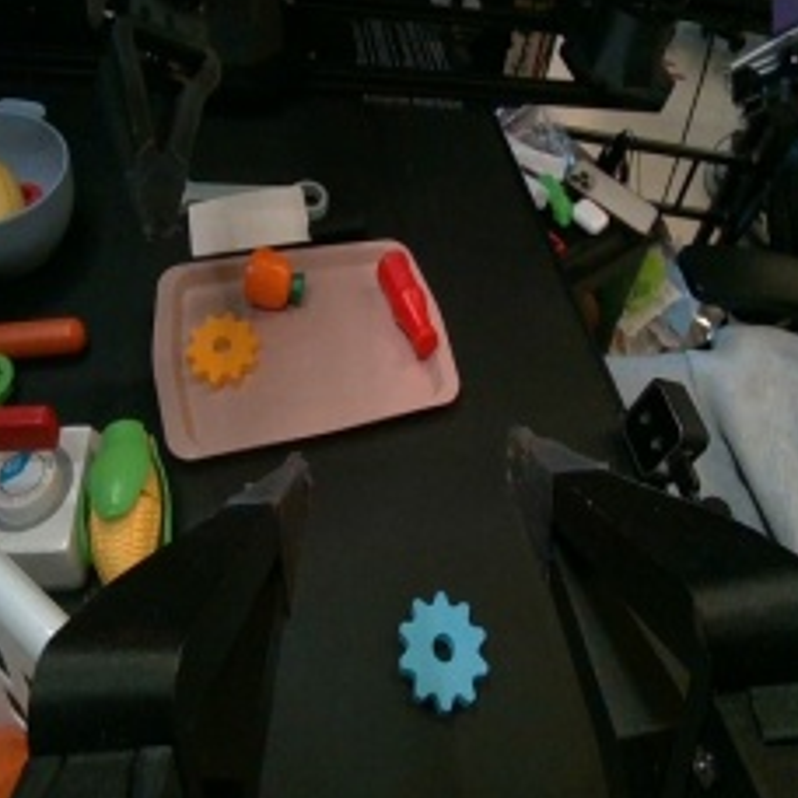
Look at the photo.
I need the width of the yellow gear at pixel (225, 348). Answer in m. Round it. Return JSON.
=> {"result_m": 0.05}
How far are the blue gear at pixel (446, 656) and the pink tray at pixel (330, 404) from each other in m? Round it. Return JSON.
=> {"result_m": 0.16}
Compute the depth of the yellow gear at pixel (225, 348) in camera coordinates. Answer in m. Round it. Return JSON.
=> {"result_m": 0.43}
